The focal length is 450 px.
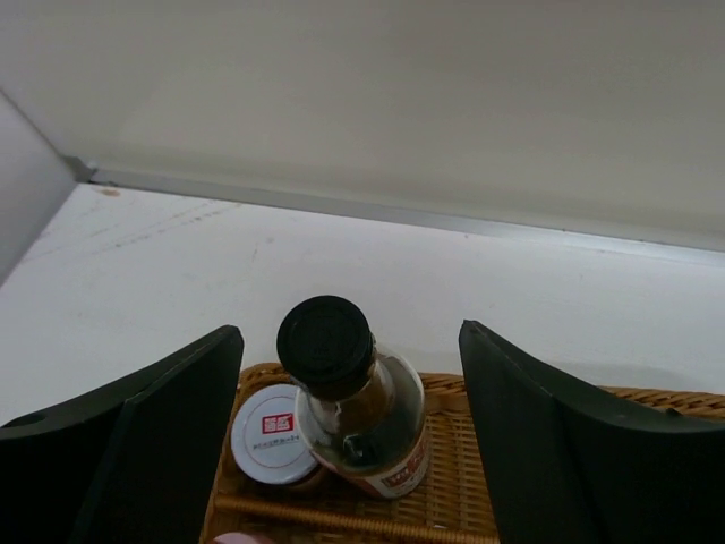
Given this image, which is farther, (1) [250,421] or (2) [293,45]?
(2) [293,45]

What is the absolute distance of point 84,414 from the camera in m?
0.076

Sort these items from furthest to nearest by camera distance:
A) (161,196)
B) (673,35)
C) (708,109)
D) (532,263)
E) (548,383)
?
(161,196) > (532,263) > (708,109) > (673,35) > (548,383)

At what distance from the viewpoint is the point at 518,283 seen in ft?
1.417

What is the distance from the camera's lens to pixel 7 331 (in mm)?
480

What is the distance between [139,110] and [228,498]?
16.65 inches

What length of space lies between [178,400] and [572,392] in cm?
8.3

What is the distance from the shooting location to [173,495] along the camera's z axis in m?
0.097

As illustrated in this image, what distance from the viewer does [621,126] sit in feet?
1.166

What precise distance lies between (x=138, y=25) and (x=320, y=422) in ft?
1.298

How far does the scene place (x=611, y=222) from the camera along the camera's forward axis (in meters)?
0.455

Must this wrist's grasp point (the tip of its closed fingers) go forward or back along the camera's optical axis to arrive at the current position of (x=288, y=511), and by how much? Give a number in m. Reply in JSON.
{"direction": "forward", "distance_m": 0.146}

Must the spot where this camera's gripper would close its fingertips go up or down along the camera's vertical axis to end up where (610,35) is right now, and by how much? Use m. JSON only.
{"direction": "up", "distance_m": 0.182}

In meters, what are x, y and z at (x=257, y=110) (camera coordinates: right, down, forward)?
(-0.108, -0.167, 0.449)

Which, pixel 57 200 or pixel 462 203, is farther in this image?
pixel 57 200

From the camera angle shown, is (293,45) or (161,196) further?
(161,196)

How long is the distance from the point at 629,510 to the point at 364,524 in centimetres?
26.4

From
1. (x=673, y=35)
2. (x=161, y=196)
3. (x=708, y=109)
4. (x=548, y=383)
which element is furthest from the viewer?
(x=161, y=196)

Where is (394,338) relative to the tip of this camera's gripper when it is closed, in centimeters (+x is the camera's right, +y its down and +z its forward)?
(3.3, 3.9, 27.0)

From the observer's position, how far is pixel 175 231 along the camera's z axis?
0.525m

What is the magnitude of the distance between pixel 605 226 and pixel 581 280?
7.7 centimetres

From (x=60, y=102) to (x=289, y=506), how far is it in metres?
0.529

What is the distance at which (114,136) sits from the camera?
55.6cm

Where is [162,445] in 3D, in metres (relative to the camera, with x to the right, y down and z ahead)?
(-0.042, 0.036, 0.093)

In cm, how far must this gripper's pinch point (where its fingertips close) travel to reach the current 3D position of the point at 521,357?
6.0

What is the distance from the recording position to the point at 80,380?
43.6cm

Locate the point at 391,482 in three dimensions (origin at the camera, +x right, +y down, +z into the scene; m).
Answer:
(0.015, 0.111, 0.239)
